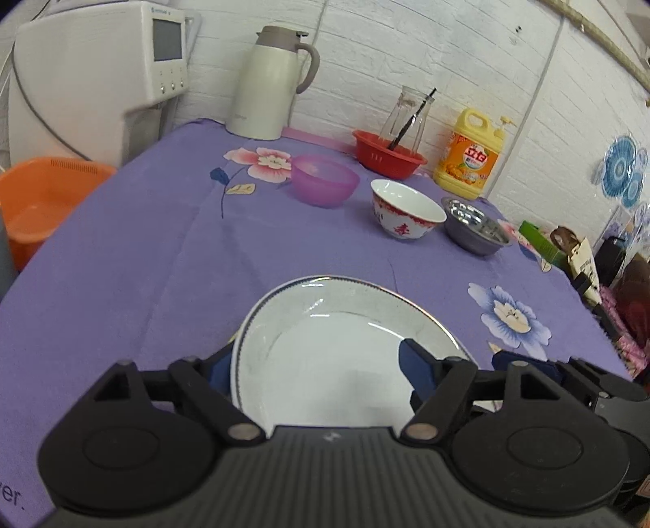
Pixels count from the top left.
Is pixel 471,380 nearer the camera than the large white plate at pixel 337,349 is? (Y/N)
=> Y
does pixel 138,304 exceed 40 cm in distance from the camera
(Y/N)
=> N
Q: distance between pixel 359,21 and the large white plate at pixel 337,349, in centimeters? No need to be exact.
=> 75
